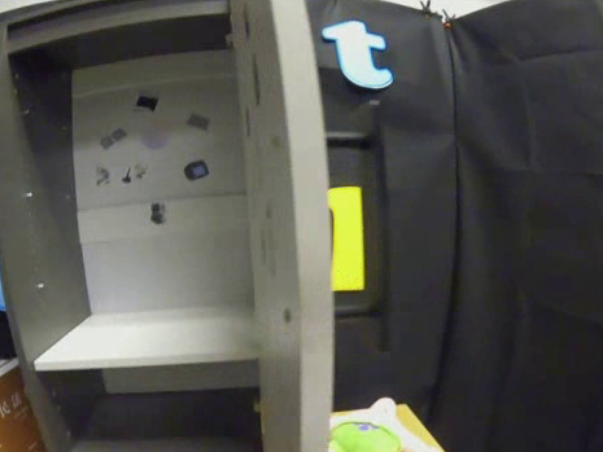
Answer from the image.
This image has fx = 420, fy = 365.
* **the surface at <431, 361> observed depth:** 52 in.
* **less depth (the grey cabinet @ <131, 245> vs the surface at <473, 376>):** The grey cabinet @ <131, 245>.
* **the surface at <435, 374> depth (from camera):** 52 in.
